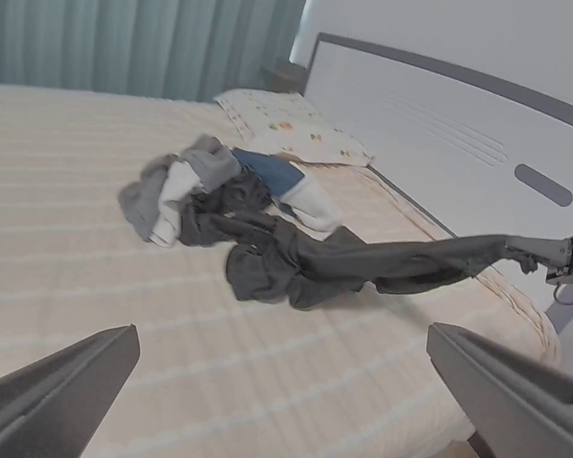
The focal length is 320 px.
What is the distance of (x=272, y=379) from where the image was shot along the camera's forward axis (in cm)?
40.0

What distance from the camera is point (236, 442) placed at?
0.322 metres

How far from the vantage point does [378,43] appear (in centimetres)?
104.7

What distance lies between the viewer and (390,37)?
38.86 inches

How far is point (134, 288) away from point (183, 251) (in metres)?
0.120

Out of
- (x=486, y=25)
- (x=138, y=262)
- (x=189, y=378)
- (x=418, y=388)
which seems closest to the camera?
(x=189, y=378)

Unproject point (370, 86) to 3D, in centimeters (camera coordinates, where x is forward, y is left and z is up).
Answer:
(108.8, -32.0, 52.9)

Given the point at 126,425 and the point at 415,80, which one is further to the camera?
the point at 415,80

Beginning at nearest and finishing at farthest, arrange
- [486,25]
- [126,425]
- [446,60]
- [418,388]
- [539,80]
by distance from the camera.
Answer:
[126,425] → [418,388] → [539,80] → [486,25] → [446,60]

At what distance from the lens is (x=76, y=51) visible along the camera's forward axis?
1252 millimetres

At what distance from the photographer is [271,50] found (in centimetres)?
168.7

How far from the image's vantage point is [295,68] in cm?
159.5

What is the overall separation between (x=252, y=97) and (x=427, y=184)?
2.722 feet

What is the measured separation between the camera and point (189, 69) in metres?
1.548

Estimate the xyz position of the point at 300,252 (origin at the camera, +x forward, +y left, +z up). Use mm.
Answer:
(538, -23, -40)

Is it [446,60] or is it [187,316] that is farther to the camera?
[446,60]

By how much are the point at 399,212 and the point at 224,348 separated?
27.37 inches

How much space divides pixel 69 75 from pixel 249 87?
103.7 centimetres

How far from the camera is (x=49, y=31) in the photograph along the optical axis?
113.5 centimetres

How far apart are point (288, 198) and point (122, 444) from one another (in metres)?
0.551

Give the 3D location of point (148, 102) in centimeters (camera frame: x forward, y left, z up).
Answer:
(120.8, 59.6, 52.9)

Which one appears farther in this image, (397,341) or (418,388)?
(397,341)

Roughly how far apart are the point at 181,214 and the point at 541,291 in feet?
2.603
